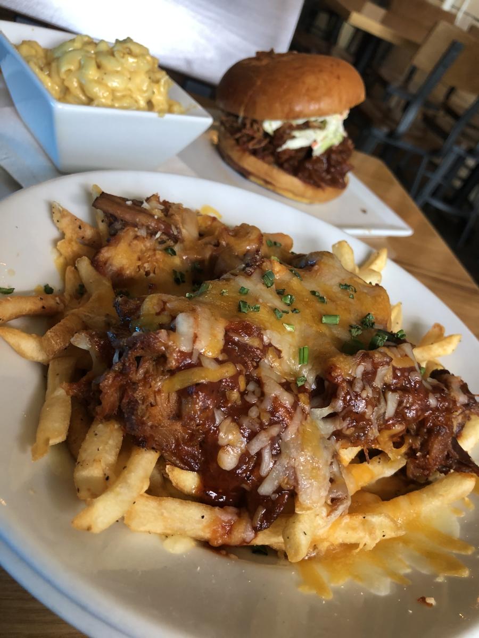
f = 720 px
Q: How far into the scene is the french fry near (54, 408), counting from the camera?
A) 14 centimetres
B) 29 centimetres
C) 59 centimetres
D) 7 centimetres
A: B)
Q: How far into the scene is the brioche bun near (289, 86), counting from the camera?
A) 12 centimetres
B) 26 centimetres
C) 52 centimetres
A: C)
Q: How far into the scene is the pulled pork near (288, 157), counting from the camera?
A) 94 centimetres
B) 53 centimetres
A: B)
Q: How far into the scene is the macaroni and cheese, counting from the camera?
A) 40 centimetres
B) 20 centimetres
A: A)
